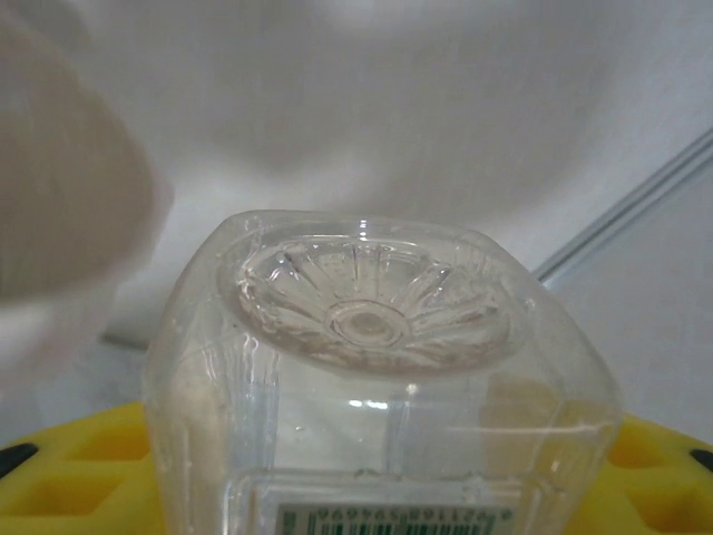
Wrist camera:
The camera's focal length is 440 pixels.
Q: Tell me by how much the surface at [701, 313] is farther from the camera than the surface at [56, 445].
A. 56 cm
B. 102 cm
C. 335 cm
D. 184 cm
A: A
Q: What's the z-distance of the surface at [140, 237] from the camera?
A. 22 cm
B. 14 cm
A: A
Q: Checking: how far is the surface at [438, 186] from my camera right now?
A. 91 cm
B. 54 cm
A: B
Q: What distance separates the surface at [21, 125] from the camera?
A. 28 cm
B. 122 cm
C. 256 cm
D. 58 cm
A: A
